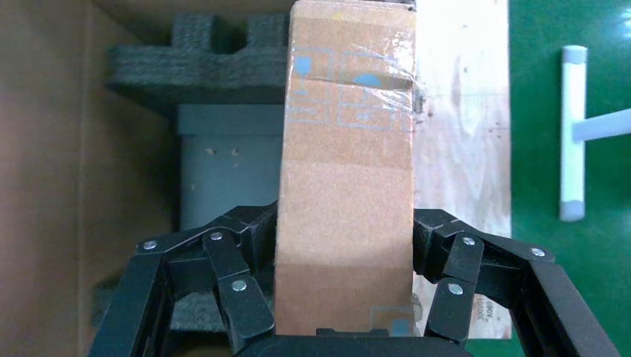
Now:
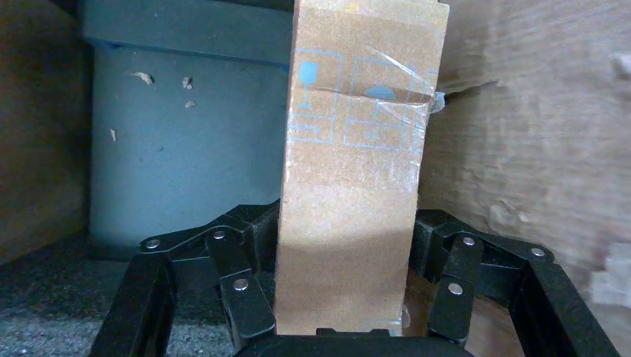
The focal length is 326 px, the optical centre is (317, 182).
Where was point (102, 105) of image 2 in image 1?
[186, 170]
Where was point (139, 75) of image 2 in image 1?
[207, 150]
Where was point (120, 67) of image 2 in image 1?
[196, 146]
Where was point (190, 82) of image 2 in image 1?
[236, 152]
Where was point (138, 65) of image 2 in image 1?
[206, 144]
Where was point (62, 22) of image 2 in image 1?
[163, 124]
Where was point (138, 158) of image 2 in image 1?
[207, 201]
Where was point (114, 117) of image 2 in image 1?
[193, 176]
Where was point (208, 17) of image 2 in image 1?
[246, 113]
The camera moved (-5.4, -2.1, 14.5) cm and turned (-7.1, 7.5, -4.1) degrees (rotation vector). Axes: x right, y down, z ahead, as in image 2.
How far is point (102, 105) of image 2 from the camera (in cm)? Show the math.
In image 1: (186, 170)
Lens distortion: small
Corrected for the turn = (186, 170) rotated by (7.1, -7.5, 4.1) degrees = (134, 115)
Parallax in x = 134 − 102 = 32 px
Pixels from centre = 134 − 317 = -183 px
Depth = (focal length × move right − pixels from centre × move ahead) / parallax = (326 × (-5.4) − (-183) × 14.5) / 32 = (-1760.4 − (-2653.5)) / 32 = 893.1 / 32 = 27.9 cm
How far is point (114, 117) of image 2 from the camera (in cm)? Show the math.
In image 1: (193, 176)
Lens distortion: small
Corrected for the turn = (193, 176) rotated by (7.1, -7.5, 4.1) degrees = (142, 122)
Parallax in x = 142 − 114 = 28 px
Pixels from centre = 142 − 317 = -175 px
Depth = (focal length × move right − pixels from centre × move ahead) / parallax = (326 × (-5.4) − (-175) × 14.5) / 28 = (-1760.4 − (-2537.5)) / 28 = 777.1 / 28 = 27.8 cm
